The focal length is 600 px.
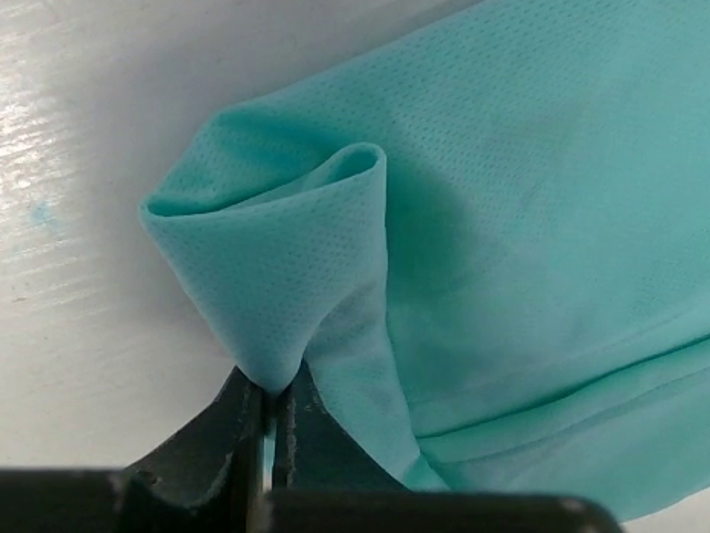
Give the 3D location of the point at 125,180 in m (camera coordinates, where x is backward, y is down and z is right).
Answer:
(-0.114, -0.017, -0.045)

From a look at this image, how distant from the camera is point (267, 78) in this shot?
4.34 inches

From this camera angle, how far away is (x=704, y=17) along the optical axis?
0.405 ft

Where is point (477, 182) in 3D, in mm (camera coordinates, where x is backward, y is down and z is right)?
(-131, -18, 26)

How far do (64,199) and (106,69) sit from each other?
0.090 ft

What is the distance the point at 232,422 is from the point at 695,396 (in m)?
0.175

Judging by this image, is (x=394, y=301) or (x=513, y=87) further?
(x=394, y=301)

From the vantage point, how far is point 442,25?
0.361 ft

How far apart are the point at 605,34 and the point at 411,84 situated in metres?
0.039

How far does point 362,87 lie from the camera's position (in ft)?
0.367

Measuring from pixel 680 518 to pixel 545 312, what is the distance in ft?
0.725

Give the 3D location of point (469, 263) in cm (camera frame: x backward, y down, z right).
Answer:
(-14.5, -0.1, 2.7)

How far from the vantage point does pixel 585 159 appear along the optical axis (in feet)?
0.449

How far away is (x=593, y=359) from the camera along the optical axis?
0.591 ft

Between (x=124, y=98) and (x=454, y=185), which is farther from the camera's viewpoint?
(x=454, y=185)

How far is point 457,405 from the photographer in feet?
0.587

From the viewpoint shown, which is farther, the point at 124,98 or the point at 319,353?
the point at 319,353

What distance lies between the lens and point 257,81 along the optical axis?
0.361 feet

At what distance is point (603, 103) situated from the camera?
0.424 ft

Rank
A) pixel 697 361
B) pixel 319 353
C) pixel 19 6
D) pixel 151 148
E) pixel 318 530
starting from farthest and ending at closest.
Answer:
1. pixel 697 361
2. pixel 319 353
3. pixel 151 148
4. pixel 19 6
5. pixel 318 530

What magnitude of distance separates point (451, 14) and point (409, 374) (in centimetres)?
9.2

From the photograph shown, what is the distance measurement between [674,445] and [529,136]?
0.511 ft

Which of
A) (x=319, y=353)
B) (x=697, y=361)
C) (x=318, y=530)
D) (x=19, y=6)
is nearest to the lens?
(x=318, y=530)
